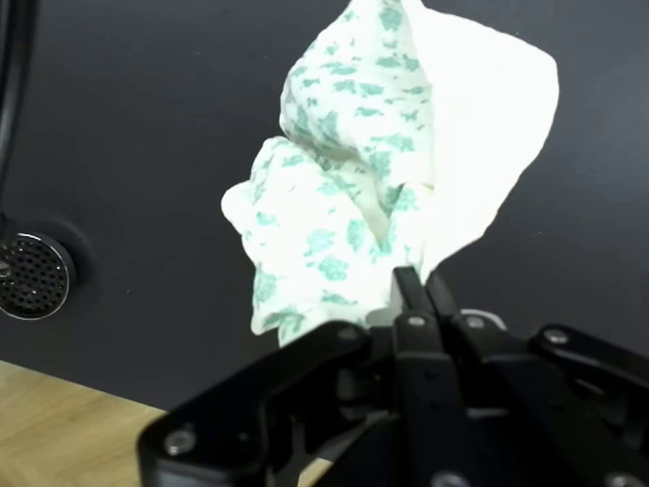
**Question:** Give the pixel coordinates of a silver grate.
**Answer:** x=30, y=275

**Question:** What's the depth to the spot at x=480, y=253? I need it in inches.
**Answer:** 21 inches

**Question:** Does this frame include the floor?
**Answer:** yes

